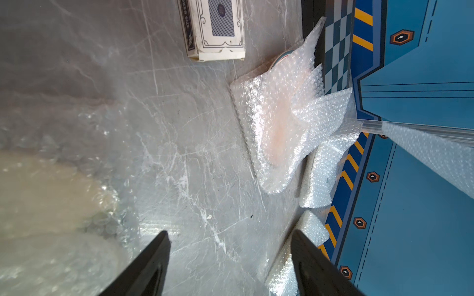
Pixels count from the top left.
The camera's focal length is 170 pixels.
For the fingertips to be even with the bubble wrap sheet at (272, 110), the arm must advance 14 cm.
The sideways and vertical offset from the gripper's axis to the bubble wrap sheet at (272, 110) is 5 cm to the right and 3 cm up.
